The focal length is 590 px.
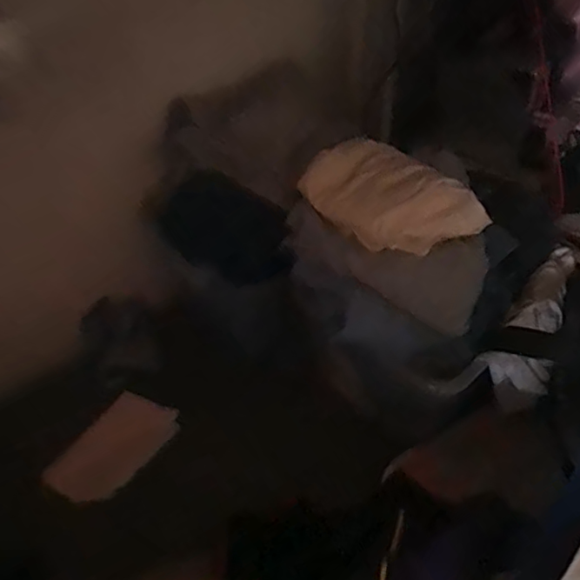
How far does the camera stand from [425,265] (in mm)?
747

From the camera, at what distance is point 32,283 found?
973 millimetres

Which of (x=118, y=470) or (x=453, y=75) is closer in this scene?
(x=118, y=470)

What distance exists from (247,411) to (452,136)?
0.706 metres

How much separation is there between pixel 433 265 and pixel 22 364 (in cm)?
72.3

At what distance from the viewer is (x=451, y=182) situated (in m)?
0.759

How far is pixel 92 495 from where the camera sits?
850 mm

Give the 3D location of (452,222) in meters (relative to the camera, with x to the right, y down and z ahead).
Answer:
(0.209, -0.087, 0.737)

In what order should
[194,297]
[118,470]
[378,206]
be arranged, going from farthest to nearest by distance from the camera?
1. [194,297]
2. [118,470]
3. [378,206]

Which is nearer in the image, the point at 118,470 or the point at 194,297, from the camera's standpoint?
the point at 118,470

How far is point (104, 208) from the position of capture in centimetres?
93.5

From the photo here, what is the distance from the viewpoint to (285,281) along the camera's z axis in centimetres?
88.4

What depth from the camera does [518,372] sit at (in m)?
0.776

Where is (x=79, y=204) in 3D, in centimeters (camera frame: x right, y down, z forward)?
(-30.4, -12.3, 90.8)

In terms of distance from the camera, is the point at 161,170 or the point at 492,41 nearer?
the point at 161,170

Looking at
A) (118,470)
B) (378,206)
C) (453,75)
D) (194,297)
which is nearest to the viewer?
(378,206)

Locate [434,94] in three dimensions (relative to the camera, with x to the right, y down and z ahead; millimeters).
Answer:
(293, -394, 1173)

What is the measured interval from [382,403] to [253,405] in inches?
7.83

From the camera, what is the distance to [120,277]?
3.459ft

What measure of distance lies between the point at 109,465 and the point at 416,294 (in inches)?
20.18

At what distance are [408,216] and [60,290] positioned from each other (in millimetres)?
597

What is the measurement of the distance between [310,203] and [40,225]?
0.397 m

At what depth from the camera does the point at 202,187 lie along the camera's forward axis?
36.82 inches
